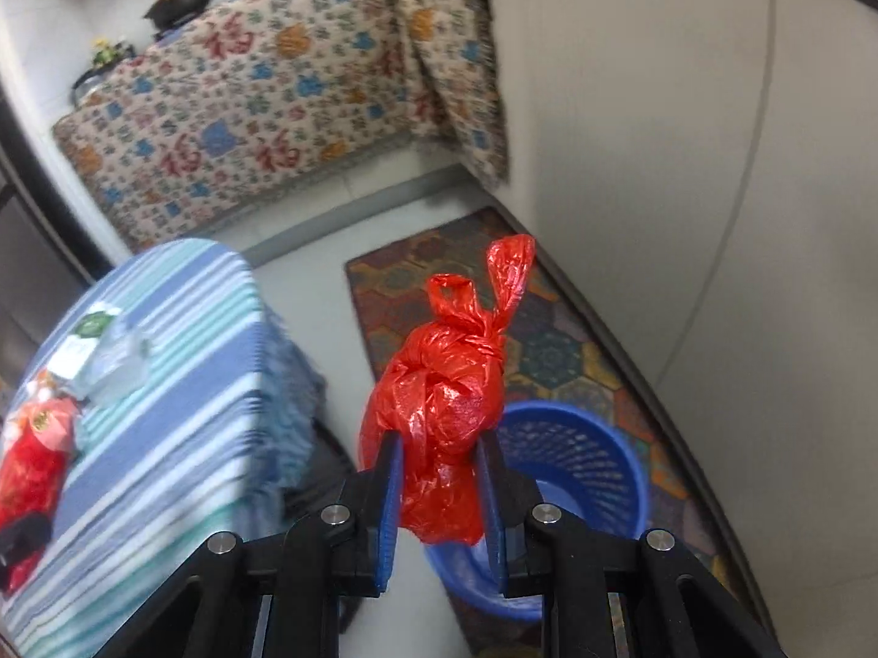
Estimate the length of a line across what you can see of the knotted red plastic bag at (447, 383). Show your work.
Actual size ≈ 4.1 cm
Endpoints: (384, 372), (503, 394)
Apparent size = sqrt((503 - 384)^2 + (394 - 372)^2) = 121 px
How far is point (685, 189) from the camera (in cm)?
33.1
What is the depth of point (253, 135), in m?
0.78
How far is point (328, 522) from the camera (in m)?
0.07
